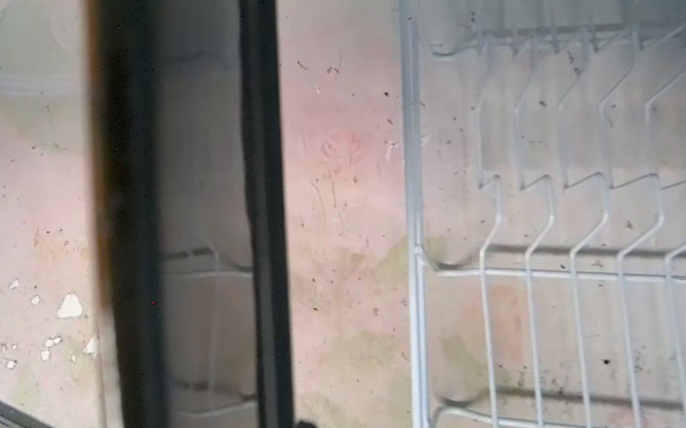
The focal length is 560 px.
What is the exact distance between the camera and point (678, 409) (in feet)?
1.292

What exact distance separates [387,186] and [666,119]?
0.188 meters

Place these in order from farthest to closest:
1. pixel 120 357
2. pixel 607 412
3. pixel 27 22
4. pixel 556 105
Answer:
pixel 27 22
pixel 556 105
pixel 607 412
pixel 120 357

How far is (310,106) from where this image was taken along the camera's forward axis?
1.439 feet

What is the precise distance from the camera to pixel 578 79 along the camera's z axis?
1.387 feet

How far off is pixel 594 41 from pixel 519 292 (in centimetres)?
17.6

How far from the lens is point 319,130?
43.6 centimetres

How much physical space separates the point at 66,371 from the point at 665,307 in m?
0.414

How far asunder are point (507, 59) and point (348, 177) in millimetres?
143

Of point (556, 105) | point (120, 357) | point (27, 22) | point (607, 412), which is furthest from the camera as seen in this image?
point (27, 22)

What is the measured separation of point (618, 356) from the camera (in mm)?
401

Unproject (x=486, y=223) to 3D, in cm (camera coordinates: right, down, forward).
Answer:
(9.6, 0.4, 41.8)

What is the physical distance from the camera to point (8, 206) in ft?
1.450

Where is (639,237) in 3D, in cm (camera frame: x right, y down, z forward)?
(18.5, 1.0, 40.5)

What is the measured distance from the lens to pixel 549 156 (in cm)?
42.2

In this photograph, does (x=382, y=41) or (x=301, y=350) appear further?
(x=382, y=41)

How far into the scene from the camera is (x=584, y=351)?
0.402 m

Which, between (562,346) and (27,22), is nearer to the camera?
(562,346)

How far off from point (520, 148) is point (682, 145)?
3.86 inches

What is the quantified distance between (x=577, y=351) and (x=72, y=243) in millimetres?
369

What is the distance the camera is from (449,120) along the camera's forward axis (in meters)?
0.430

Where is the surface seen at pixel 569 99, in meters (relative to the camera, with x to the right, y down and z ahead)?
(0.156, -0.079, 0.426)
